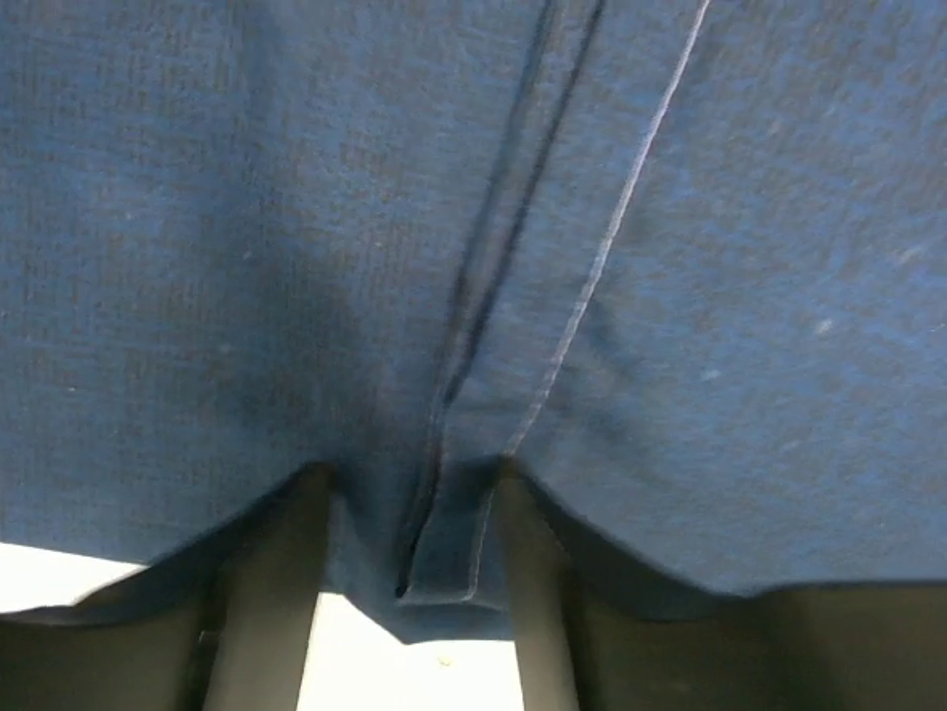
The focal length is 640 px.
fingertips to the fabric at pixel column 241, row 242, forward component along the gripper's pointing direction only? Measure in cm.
1.0 cm.
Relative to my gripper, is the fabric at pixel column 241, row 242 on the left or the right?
Left.
